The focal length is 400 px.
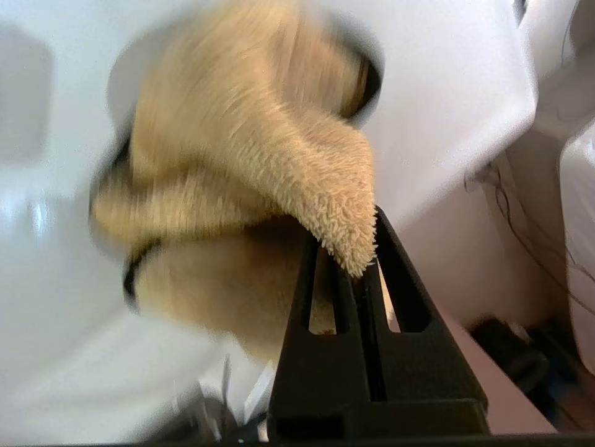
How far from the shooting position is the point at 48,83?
14.5 centimetres

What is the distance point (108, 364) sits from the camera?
0.23m

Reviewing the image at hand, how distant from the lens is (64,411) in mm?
239

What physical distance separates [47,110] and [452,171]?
204 mm

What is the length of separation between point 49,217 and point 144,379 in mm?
130

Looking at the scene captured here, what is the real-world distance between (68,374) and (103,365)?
1.7cm

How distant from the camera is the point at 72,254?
18.3 centimetres

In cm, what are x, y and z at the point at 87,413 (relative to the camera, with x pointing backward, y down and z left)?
(-25.0, 11.7, 12.9)

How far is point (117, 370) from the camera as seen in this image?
0.782 ft

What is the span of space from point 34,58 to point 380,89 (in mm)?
140

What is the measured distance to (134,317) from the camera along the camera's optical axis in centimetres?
22.2

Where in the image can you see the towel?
(248, 161)

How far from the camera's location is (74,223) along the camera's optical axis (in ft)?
0.58

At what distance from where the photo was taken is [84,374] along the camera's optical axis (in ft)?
0.75

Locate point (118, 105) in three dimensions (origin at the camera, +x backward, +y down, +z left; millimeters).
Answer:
(-156, -45, 68)
